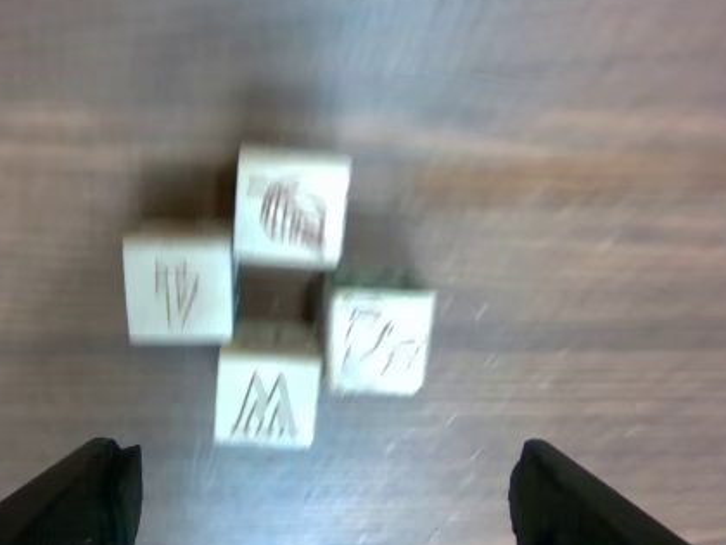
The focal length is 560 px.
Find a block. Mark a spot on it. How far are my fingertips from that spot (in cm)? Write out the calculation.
Where the fingertips would meet: at (301, 472), depth ≈ 9.5 cm
Block: at (294, 184), depth ≈ 15.0 cm
Forward = object depth - fingertip depth = 15.0 - 9.5 = 5.5 cm
Right of the fingertips ≈ -0.2 cm
Down from the fingertips ≈ -5.7 cm
Straight-line distance = √(forward² + right² + down²) = √(5.5² + (-0.2)² + (-5.7)²) = 7.9 cm
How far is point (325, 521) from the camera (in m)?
0.21
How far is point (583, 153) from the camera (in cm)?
18.1
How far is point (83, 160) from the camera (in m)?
0.17
